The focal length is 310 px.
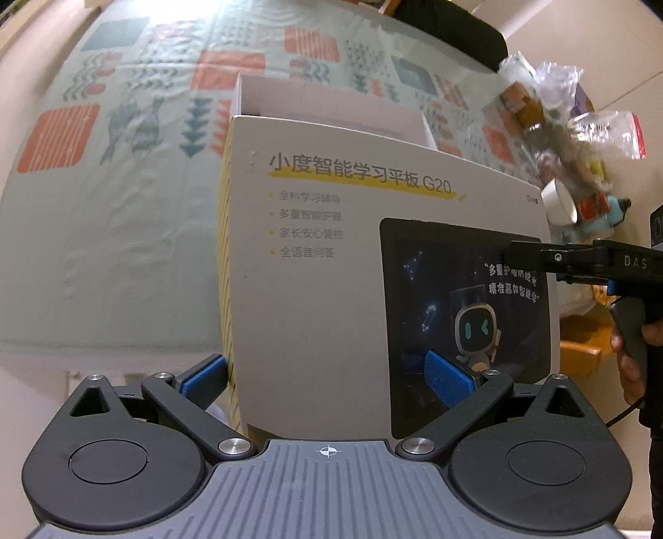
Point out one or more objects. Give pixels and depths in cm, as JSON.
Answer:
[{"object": "table", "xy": [104, 232], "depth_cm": 24.2}, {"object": "tablet box lid", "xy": [315, 290], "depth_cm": 12.8}]

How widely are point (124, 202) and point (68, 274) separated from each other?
92 mm

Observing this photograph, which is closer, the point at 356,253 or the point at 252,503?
the point at 252,503

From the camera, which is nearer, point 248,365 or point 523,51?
point 248,365

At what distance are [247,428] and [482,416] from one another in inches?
3.44

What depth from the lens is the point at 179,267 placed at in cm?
26.8

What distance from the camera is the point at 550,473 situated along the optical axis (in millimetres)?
42

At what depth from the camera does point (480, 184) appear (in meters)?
0.174

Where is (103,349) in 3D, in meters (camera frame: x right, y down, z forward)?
(-0.202, 0.059, 0.221)

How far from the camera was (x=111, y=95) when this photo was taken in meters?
0.268

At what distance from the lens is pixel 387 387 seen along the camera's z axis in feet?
0.438

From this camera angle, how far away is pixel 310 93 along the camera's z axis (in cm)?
31.7

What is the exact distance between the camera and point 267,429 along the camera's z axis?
11.4 cm

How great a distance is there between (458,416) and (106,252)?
306 millimetres

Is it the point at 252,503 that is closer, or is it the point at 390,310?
the point at 252,503

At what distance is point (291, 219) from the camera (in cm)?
12.9

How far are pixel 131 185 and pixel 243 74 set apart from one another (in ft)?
0.549

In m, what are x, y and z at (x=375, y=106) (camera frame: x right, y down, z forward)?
(0.060, -0.230, 0.352)
